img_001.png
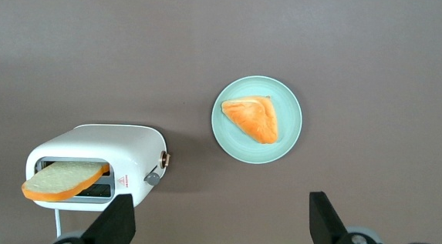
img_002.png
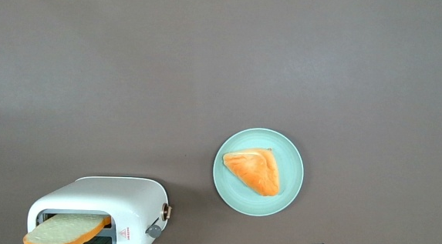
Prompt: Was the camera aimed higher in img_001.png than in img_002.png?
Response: No.

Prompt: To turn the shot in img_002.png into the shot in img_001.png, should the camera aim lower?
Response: Yes.

